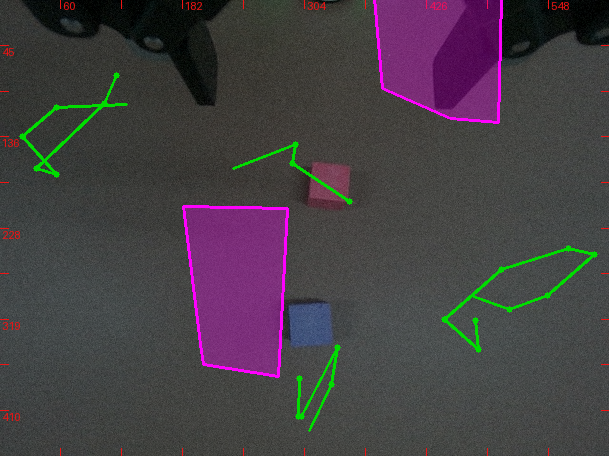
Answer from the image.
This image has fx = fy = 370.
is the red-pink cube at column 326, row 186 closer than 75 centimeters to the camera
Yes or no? yes
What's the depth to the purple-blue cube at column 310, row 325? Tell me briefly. It's roughly 53.8 centimeters from the lens.
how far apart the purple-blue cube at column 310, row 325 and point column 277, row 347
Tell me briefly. Estimated: 8.7 centimeters.
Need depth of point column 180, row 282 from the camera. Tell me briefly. About 60.0 centimeters from the camera.
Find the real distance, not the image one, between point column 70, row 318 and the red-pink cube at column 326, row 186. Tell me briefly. Straight line: 45.9 centimeters.
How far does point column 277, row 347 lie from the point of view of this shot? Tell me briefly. Approximately 58.6 centimeters.
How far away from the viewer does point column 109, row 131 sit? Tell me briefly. Roughly 64.1 centimeters.
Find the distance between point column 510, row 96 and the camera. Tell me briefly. It's 67.6 centimeters away.
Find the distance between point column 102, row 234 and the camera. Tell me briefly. Point column 102, row 234 sits about 60.9 centimeters away.
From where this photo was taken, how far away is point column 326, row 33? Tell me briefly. It's roughly 68.8 centimeters from the lens.
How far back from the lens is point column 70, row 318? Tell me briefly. About 58.4 centimeters from the camera.
